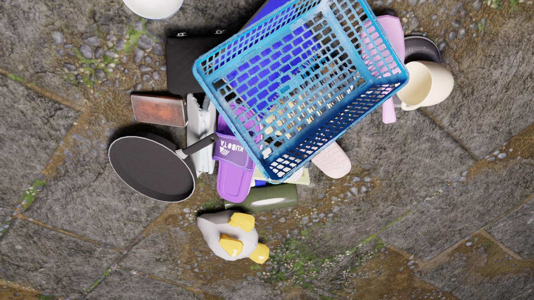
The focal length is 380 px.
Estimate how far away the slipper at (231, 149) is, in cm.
89.7
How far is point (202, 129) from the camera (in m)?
0.86
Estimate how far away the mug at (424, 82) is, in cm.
85.5
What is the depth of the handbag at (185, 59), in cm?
80.8
